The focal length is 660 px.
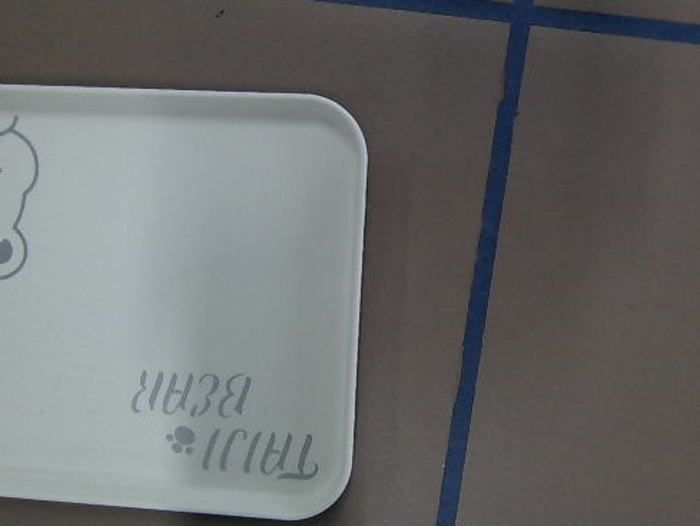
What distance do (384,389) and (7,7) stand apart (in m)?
0.293

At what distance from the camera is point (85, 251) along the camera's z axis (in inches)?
14.57

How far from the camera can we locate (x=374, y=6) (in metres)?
0.355

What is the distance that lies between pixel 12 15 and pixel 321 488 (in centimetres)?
30.8

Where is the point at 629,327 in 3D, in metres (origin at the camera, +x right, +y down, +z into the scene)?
(0.146, 0.034, 0.337)

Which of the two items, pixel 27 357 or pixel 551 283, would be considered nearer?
pixel 551 283

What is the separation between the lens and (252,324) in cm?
35.8

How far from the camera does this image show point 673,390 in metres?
0.334

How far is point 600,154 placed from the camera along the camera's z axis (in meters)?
0.340

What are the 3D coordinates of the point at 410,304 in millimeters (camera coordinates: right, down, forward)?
(32, 22, 350)

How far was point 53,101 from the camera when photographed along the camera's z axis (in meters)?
0.370

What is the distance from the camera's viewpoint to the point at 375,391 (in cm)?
35.1

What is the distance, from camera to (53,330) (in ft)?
1.220

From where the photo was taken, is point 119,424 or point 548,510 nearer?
point 548,510

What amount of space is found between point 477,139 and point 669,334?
0.143 m

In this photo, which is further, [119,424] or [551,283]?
[119,424]

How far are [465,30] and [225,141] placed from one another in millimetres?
140

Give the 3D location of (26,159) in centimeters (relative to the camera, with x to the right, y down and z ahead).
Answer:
(-17.6, -5.6, 37.4)

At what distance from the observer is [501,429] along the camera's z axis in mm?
344

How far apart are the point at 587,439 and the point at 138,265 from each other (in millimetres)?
258

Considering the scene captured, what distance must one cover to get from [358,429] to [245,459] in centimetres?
6.4
